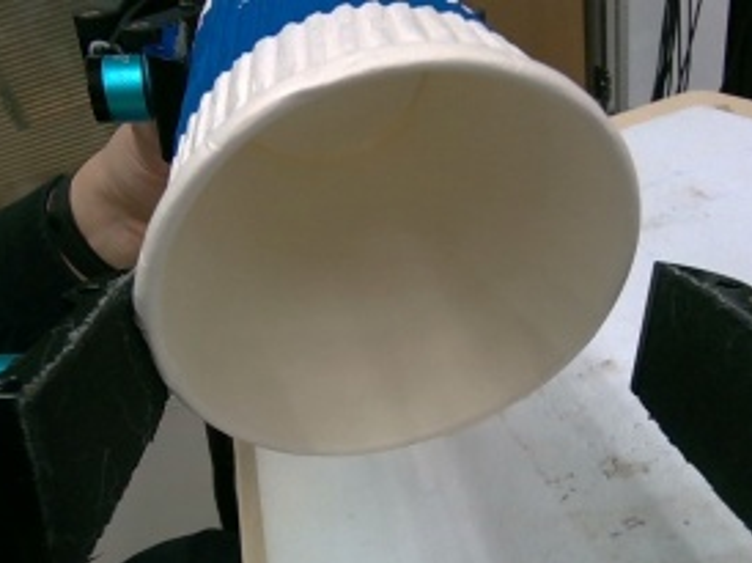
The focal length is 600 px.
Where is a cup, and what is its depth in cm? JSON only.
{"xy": [391, 276], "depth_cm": 13.3}
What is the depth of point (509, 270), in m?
0.115
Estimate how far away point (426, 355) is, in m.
0.123
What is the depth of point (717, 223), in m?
0.436
